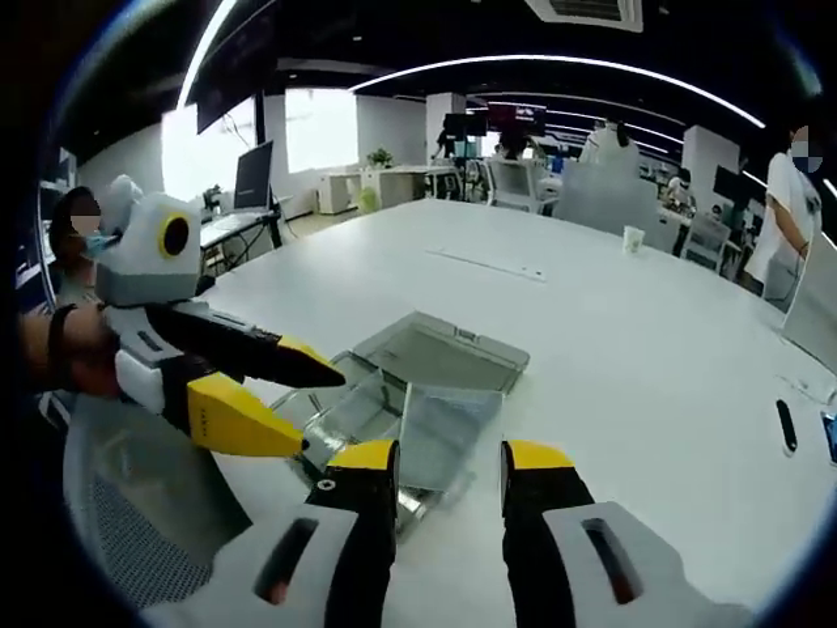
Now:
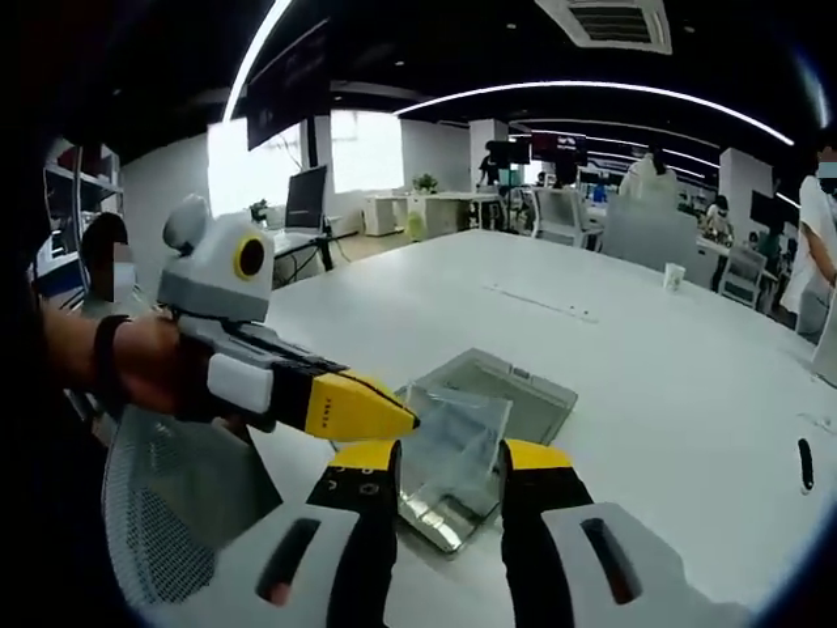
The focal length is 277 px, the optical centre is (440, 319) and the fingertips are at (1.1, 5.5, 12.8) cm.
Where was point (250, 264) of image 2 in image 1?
[174, 243]
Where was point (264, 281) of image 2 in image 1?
[192, 259]
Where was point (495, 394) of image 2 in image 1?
[437, 358]
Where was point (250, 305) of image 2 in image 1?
[180, 284]
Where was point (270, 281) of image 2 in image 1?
[198, 259]
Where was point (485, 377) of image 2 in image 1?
[427, 340]
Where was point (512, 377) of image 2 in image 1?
[456, 339]
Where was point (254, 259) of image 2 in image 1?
[178, 238]
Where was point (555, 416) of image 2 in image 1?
[505, 378]
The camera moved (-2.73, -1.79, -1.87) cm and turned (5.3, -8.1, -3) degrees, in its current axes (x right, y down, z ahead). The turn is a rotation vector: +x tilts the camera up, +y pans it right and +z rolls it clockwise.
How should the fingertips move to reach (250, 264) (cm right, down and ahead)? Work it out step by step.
Same point in image 1: (174, 243)
Lens distortion: too large to triangulate
Estimated depth: about 13.7 cm
Right of the camera: about -11.6 cm
Down from the camera: about -3.3 cm
Offset = (right, down, depth) - fingertips = (-11.6, -3.3, 13.7) - (1.1, 5.5, 12.8) = (-12.7, -8.8, 0.9) cm
Is that point where the fingertips would close? no
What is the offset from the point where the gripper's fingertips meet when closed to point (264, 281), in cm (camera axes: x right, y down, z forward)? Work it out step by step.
Same point in image 1: (192, 259)
Lens distortion: too large to triangulate
Estimated depth: about 15.5 cm
Right of the camera: about -11.6 cm
Down from the camera: about -2.5 cm
Offset = (right, down, depth) - fingertips = (-11.6, -2.5, 15.5) - (1.1, 5.5, 12.8) = (-12.7, -8.0, 2.7) cm
Is that point where the fingertips would close? no
